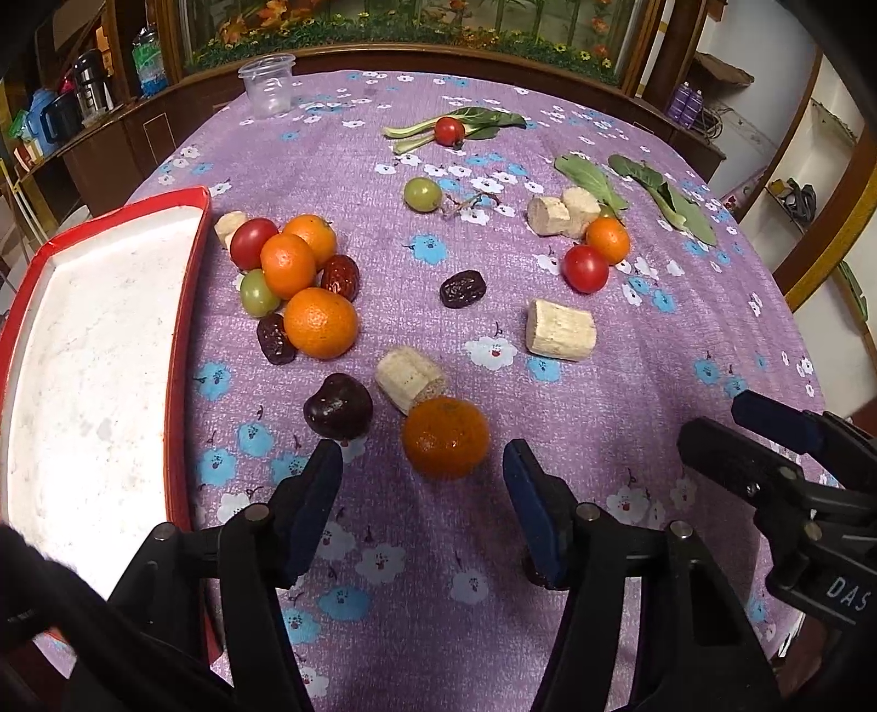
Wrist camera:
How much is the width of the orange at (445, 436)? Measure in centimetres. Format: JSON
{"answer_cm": 3.4}
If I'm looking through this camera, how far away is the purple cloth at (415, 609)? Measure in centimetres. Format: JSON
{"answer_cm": 11.4}
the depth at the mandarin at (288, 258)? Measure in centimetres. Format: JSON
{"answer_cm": 14.8}
